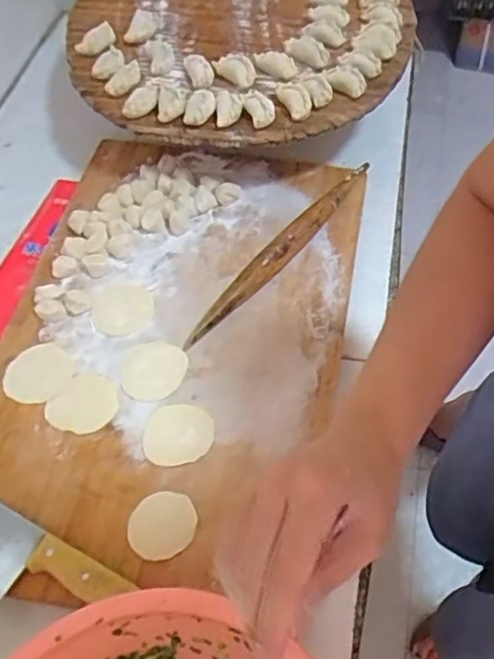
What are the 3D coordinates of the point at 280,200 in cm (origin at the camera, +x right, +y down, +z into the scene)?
(4.5, -16.7, 77.0)

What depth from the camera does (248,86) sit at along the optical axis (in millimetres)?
730

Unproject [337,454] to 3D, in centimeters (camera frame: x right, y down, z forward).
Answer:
(4.6, 6.3, 30.0)

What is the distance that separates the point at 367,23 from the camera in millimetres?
755

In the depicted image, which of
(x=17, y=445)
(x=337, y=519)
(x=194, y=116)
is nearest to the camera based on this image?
(x=337, y=519)

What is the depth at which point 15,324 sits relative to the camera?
0.703m

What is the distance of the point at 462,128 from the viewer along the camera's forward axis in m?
1.938

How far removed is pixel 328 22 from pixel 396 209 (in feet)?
0.840

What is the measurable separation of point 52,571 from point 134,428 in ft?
0.475

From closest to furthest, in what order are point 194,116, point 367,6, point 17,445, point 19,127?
point 17,445, point 194,116, point 367,6, point 19,127

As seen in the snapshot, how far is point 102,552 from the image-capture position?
56.0 cm

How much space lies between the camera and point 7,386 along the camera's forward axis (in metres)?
0.658

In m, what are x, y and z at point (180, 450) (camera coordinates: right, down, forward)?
(-0.062, 0.119, 0.604)

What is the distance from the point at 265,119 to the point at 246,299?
0.684 feet

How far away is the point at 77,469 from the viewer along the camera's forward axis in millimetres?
607

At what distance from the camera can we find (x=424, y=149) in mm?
1883

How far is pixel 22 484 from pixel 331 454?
1.319 feet

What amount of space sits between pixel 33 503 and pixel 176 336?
21.3cm

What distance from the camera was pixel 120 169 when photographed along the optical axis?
32.96 inches

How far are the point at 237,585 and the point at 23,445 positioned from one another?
0.400 m

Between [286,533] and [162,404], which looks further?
[162,404]

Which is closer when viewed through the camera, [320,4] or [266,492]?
[266,492]

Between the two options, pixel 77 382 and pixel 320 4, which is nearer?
pixel 77 382
